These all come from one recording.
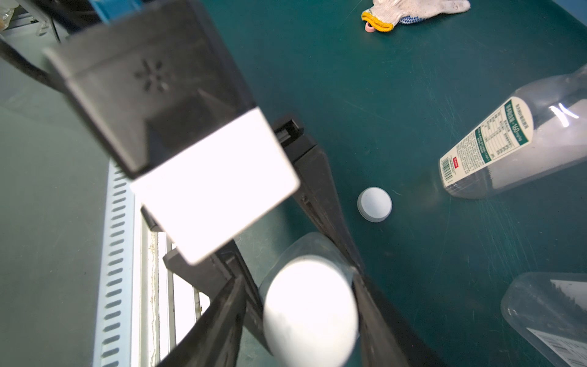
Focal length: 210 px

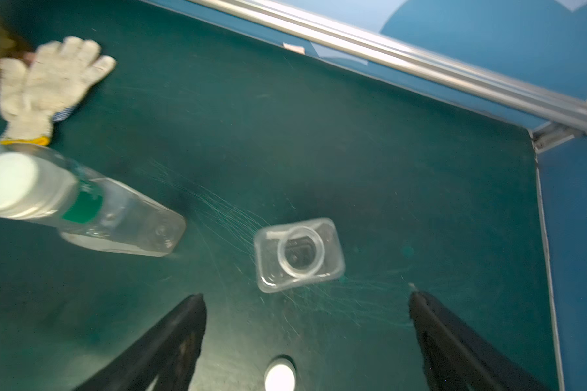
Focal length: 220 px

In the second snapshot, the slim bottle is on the left.
